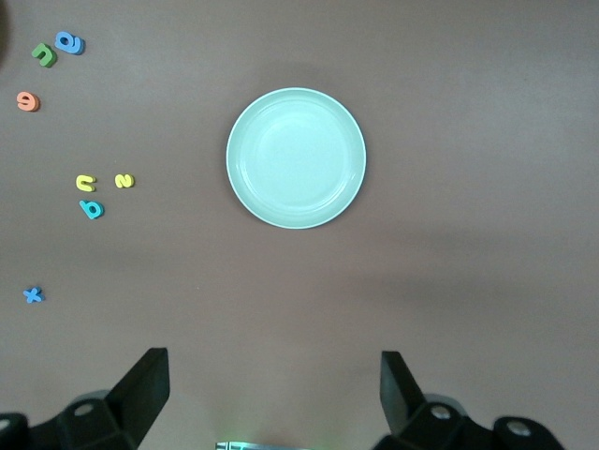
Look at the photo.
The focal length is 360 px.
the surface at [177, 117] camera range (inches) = 20.8
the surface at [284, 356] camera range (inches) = 24.4
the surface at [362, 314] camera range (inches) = 23.6
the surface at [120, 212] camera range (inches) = 22.2
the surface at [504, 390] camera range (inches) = 24.8
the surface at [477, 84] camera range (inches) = 20.1
